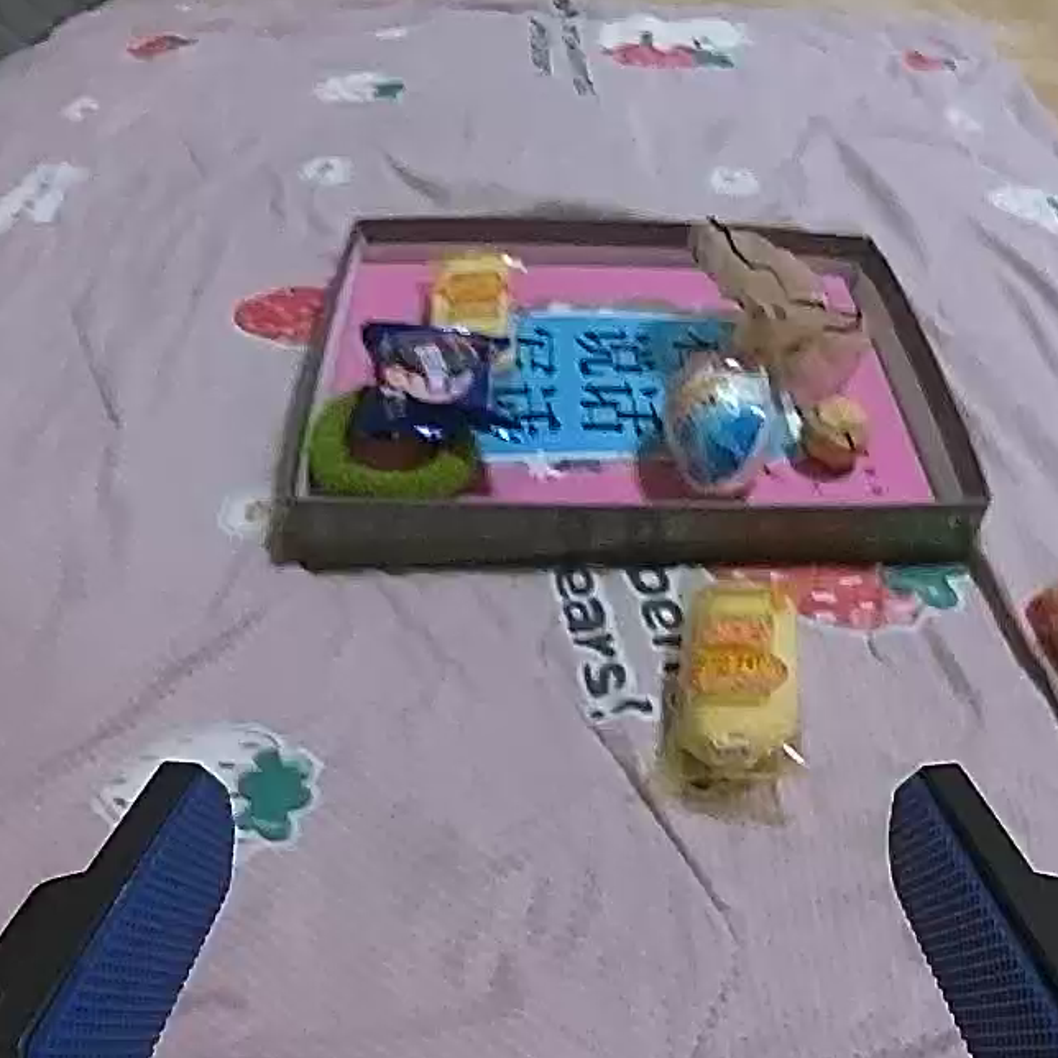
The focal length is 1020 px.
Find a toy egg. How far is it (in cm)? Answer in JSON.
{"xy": [718, 421], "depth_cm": 42.1}
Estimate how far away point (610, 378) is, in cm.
51.0
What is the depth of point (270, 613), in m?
0.390
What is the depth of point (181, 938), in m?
0.097
